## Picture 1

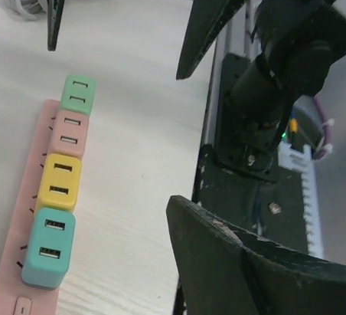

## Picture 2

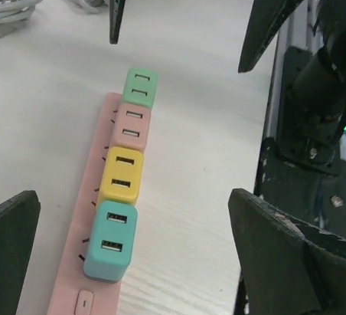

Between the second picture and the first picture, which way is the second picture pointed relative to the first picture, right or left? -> left
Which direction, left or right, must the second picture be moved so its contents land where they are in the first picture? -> left
